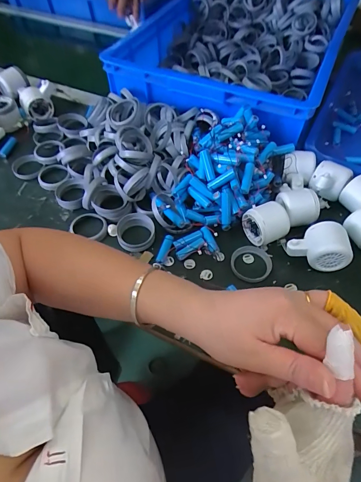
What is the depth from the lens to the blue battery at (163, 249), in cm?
48.5
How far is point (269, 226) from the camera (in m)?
0.467
